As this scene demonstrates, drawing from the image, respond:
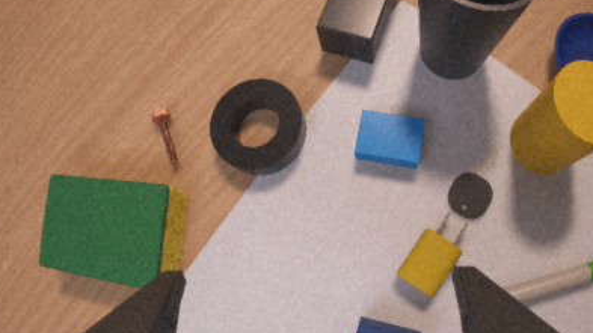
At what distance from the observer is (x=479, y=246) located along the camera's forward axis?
25.2 cm

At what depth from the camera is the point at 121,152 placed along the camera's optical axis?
31.2cm

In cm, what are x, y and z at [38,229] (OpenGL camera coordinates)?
(-21.4, -4.9, -31.3)

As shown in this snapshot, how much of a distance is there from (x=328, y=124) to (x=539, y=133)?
13.5cm

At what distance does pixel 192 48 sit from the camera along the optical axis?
0.32 metres

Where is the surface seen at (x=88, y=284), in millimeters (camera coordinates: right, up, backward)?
(-159, -86, -295)

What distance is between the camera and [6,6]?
0.38 meters

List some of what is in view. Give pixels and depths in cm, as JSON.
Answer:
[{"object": "charger", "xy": [430, 261], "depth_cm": 23.8}, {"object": "cylinder", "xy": [571, 118], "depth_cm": 18.2}, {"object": "marker", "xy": [560, 281], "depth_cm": 22.5}, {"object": "bolt", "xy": [166, 136], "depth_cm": 29.6}, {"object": "key", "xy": [473, 189], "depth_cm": 25.7}]

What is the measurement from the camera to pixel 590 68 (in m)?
0.18

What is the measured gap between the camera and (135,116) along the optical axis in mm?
316

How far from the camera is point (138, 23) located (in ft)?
1.10

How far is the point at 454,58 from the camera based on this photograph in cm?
24.0
